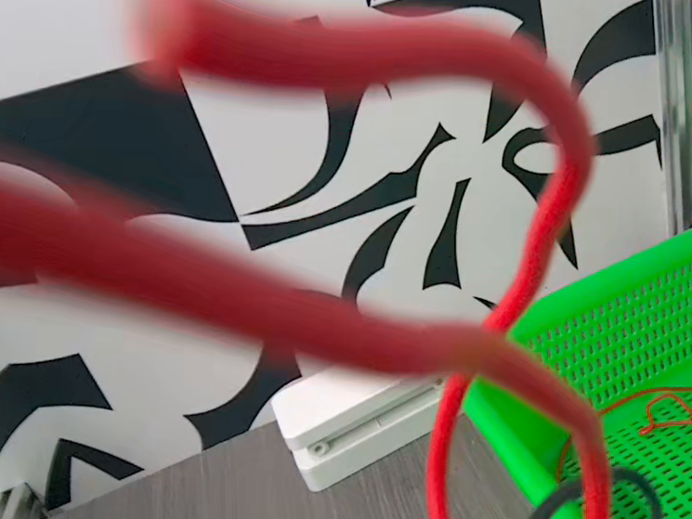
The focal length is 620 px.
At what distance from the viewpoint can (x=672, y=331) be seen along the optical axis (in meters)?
0.422

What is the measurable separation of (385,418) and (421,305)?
7.37 inches

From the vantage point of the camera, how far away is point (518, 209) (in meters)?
0.640

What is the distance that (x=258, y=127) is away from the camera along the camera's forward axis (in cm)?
57.9

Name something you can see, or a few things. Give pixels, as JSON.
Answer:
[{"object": "red cable", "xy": [55, 224]}]

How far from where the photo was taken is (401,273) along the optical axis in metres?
0.639

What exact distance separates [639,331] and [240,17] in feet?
1.379

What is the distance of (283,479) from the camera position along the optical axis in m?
0.512

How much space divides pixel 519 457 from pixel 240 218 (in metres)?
0.366

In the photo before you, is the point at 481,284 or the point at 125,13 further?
the point at 481,284

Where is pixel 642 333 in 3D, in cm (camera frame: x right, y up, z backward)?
(21.5, -5.0, -41.8)

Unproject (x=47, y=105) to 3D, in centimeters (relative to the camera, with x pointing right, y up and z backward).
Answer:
(-20.9, 10.3, -55.0)

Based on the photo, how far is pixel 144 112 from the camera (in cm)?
56.2

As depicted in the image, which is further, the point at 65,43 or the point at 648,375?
the point at 65,43

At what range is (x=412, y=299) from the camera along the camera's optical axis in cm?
64.9

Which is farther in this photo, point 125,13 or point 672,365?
point 125,13

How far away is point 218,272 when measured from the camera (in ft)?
0.195

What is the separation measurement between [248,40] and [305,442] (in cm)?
42.4
